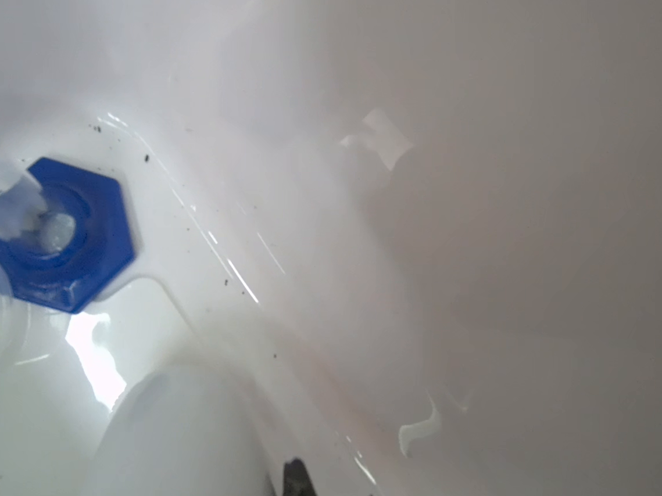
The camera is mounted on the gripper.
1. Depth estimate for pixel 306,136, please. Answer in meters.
0.131 m.
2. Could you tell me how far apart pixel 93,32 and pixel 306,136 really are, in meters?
0.074 m.
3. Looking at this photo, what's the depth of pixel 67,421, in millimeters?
98 mm.
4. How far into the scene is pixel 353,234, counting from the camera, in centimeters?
13.1 cm.
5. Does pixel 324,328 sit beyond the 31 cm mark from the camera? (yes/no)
No.
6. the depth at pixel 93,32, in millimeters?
113 mm.
